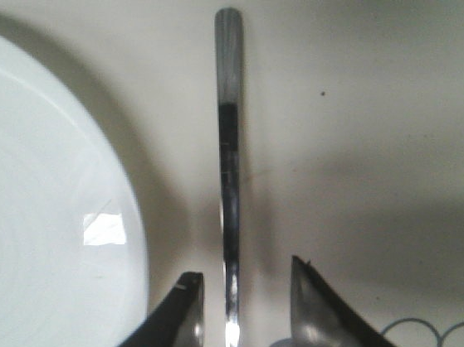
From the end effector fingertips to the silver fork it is 98 millimetres.
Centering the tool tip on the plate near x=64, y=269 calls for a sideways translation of 75 millimetres left.
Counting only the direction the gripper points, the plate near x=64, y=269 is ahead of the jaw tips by 46 millimetres.
